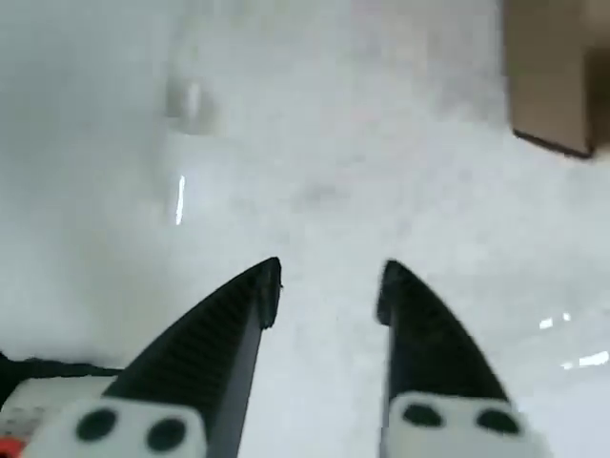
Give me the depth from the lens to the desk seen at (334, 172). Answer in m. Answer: It's 0.193 m away.
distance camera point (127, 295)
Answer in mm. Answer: 211 mm.
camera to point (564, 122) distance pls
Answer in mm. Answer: 153 mm from the camera.
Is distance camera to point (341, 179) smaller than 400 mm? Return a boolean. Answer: true
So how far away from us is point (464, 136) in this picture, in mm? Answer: Depth: 189 mm.
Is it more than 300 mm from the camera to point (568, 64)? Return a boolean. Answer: false
